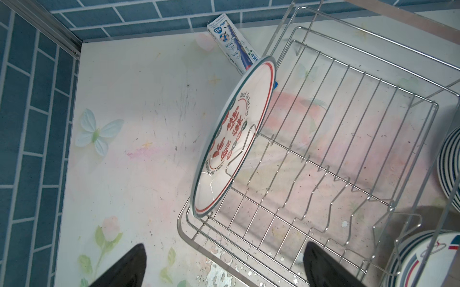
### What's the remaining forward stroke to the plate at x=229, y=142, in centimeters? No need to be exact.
The plate at x=229, y=142: 12 cm.

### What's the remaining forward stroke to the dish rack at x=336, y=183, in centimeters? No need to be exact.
The dish rack at x=336, y=183: 19 cm.

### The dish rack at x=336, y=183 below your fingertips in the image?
No.

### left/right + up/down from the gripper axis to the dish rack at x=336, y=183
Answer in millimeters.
The gripper should go 215 mm to the right and 90 mm down.

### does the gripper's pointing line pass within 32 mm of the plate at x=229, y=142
Yes

